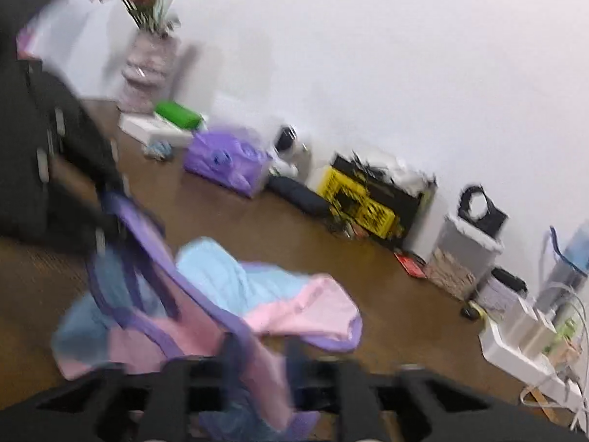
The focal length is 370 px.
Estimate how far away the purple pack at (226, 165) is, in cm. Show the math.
Real size ≈ 8.8 cm
Opposite edges: (219, 183), (239, 138)
Size in pixels = √((239 − 219)² + (183 − 138)²) = 49 px
Depth = focal length × real size / size in pixels = 370 × 8.8 / 49 = 66.4 cm
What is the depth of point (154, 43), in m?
0.819
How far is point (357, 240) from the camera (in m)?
0.637
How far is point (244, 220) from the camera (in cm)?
53.9
